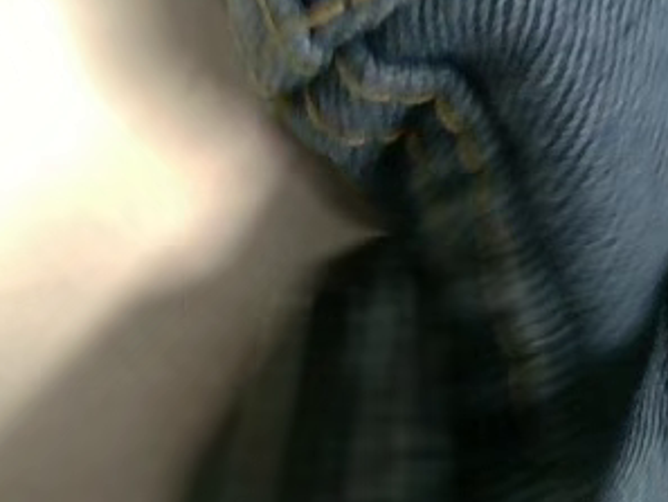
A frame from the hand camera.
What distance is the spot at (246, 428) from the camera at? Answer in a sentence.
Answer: Measured from the camera, the spot at (246, 428) is 2.7 inches away.
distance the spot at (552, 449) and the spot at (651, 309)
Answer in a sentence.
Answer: A string stretched from the spot at (552, 449) to the spot at (651, 309) would measure 0.7 inches.
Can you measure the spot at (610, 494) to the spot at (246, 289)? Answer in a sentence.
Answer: The Euclidean distance from the spot at (610, 494) to the spot at (246, 289) measures 1.6 inches.
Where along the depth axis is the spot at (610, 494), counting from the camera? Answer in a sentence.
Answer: The camera sees the spot at (610, 494) at a depth of 3.4 inches.
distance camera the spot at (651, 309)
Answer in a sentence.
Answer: Seen from the camera, the spot at (651, 309) lies at a depth of 3.3 inches.
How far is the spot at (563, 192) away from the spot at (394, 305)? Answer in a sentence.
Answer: Measured in 3D, the distance from the spot at (563, 192) to the spot at (394, 305) is 0.7 inches.
